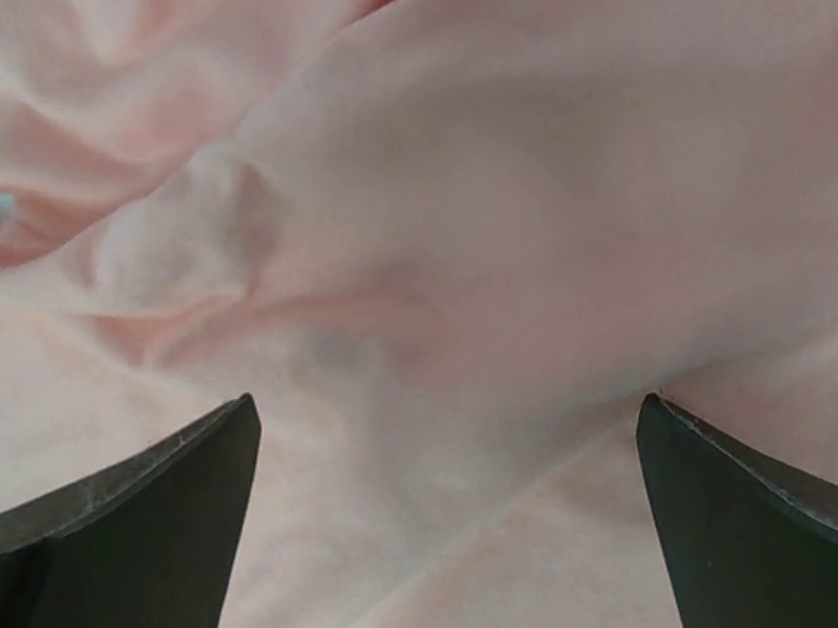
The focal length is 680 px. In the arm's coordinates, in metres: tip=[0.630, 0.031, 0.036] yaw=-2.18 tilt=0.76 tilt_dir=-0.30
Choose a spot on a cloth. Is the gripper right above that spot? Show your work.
Cloth: pixel (441, 179)
Where the gripper would land: (460, 405)
Error right in the picture ≈ -0.004 m
Error up in the picture ≈ 0.052 m
Picture right, in the arm's axes = (cos(yaw), sin(yaw)) = (cos(-2.18), sin(-2.18)) = (-0.572, -0.820)
Picture up, in the arm's axes = (-sin(yaw), cos(yaw)) = (0.820, -0.572)
Move = error right × picture right + error up × picture up = -0.004 × (-0.572, -0.820) + 0.052 × (0.820, -0.572) = (0.045, -0.026) m
New position = tip + move = (0.630, 0.031) + (0.045, -0.026) = (0.675, 0.005) m
Length of the move = √(0.045² + (-0.026)²) = 0.052 m
Lined up (within 0.02 m)? 0.052 ≥ 0.02, so no
